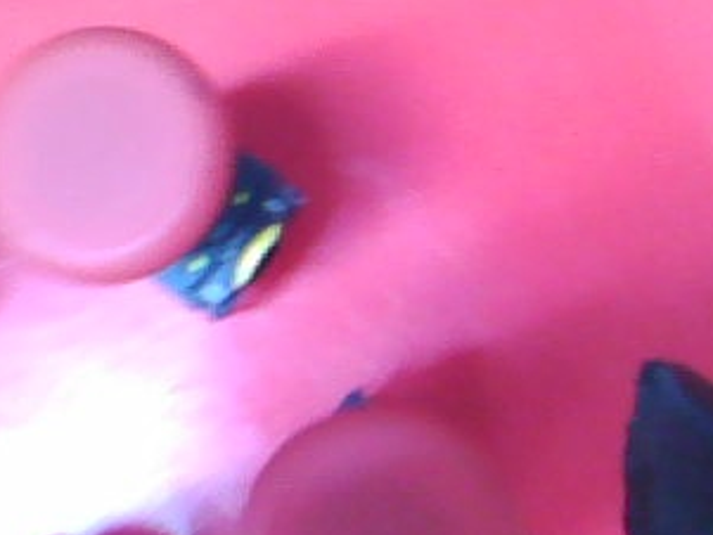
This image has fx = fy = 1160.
**Tell me whether the point at (171, 484) is closer to the camera than the point at (212, 242). Return JSON.**
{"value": false}

**Tell me whether the point at (356, 505) is closer to the camera than the point at (221, 377). Return JSON.**
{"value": true}

**The point at (581, 370) is how far from the camera (centimeters)? Return JSON.**
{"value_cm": 23.2}

